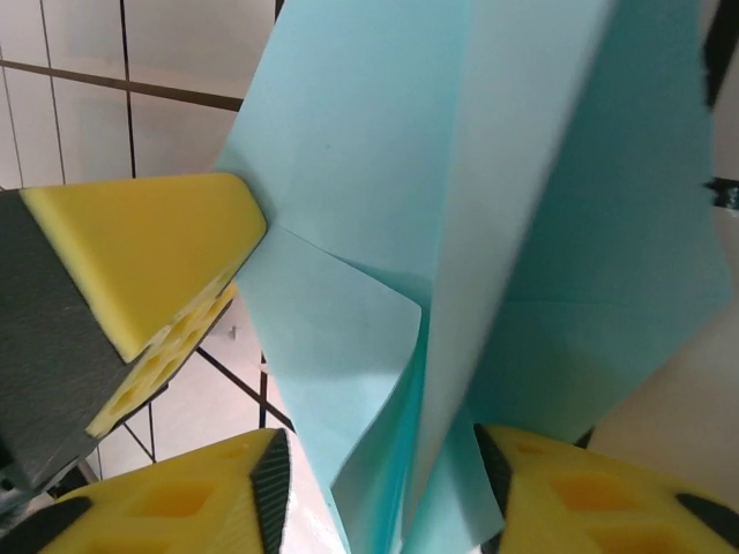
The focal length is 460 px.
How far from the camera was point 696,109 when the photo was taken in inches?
2.61

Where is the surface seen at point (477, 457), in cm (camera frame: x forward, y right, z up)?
(8.7, 2.1, -3.4)

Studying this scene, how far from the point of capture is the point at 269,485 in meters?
0.078

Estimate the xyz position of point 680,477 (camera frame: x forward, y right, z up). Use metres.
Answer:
(0.078, 0.054, -0.034)

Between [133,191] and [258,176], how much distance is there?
0.087 feet

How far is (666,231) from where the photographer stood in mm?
72

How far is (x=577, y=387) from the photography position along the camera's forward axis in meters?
0.086

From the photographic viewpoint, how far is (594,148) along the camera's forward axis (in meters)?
0.076

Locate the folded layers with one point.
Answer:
(461, 230)

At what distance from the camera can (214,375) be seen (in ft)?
0.618

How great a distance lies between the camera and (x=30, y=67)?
0.270 meters

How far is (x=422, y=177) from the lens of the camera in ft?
0.300

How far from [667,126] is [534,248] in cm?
2.9

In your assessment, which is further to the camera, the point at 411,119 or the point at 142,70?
the point at 142,70

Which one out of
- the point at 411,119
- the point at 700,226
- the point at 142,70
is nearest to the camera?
the point at 700,226

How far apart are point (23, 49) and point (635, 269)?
347 mm

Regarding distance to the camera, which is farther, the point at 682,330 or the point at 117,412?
the point at 117,412

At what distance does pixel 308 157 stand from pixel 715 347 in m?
0.081
